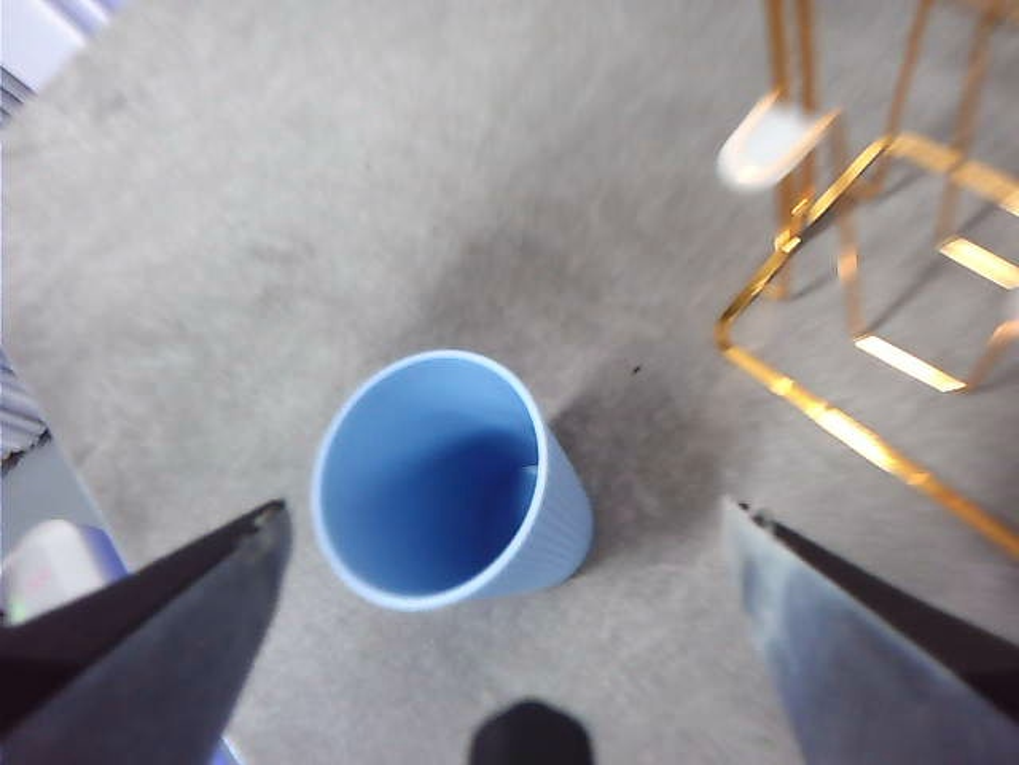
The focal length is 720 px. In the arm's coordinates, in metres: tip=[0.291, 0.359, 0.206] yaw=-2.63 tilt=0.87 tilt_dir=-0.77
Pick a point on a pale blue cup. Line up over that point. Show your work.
Pale blue cup: pixel (451, 501)
Where the gripper would land: (657, 632)
Offset right in the image ≈ -0.078 m
Offset up in the image ≈ 0.051 m
Image right, in the arm's axes = (cos(yaw), sin(yaw)) = (cos(-2.63), sin(-2.63)) = (-0.872, -0.490)
Image up, in the arm's axes = (-sin(yaw), cos(yaw)) = (0.490, -0.872)
Move = offset right * image right + offset up * image up = -0.078 * (-0.872, -0.490) + 0.051 * (0.490, -0.872) = (0.093, -0.006) m
Goal = tip + move = (0.291, 0.359) + (0.093, -0.006) = (0.384, 0.353) m
Length of the move = sqrt(0.093^2 + (-0.006)^2) = 0.093 m
Lined up already (within 0.02 m)? 0.093 >= 0.02, so no
